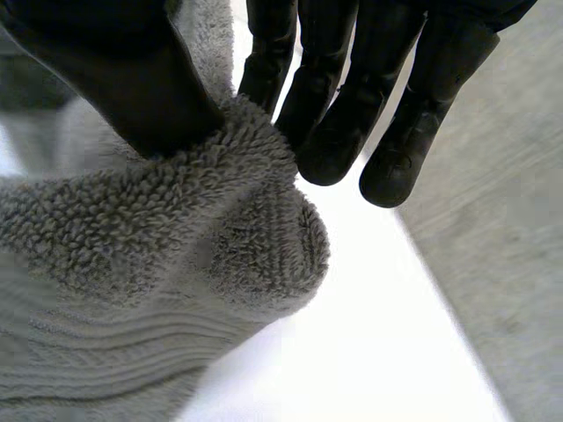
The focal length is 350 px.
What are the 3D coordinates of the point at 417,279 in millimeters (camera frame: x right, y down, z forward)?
(242, 124, 603)

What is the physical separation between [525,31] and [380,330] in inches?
20.95

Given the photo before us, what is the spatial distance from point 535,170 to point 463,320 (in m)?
0.272

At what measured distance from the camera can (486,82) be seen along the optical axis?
59.5cm

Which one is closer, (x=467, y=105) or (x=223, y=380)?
(x=223, y=380)

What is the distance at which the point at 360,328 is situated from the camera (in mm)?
451

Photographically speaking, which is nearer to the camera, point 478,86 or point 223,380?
point 223,380

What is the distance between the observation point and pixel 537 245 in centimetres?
52.3

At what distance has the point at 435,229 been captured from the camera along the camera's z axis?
641mm

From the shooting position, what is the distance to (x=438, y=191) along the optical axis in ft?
2.114

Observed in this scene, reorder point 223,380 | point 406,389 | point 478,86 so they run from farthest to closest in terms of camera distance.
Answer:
point 478,86
point 406,389
point 223,380

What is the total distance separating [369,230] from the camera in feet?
1.975

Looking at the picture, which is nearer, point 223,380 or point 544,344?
point 223,380

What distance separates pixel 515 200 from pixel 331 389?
42.3 centimetres

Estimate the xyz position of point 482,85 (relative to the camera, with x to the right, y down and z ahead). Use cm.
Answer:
(35.7, -21.4, 60.1)

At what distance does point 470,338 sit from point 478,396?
9.4 centimetres

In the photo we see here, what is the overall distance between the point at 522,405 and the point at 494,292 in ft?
0.552

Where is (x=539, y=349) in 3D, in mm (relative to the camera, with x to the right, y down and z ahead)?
(389, 211, 511)

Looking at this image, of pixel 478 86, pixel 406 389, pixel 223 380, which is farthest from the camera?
pixel 478 86

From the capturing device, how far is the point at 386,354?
1.485 feet

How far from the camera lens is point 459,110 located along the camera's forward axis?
626 mm

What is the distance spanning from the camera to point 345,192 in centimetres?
63.1

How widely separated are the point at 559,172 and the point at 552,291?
17.6 centimetres
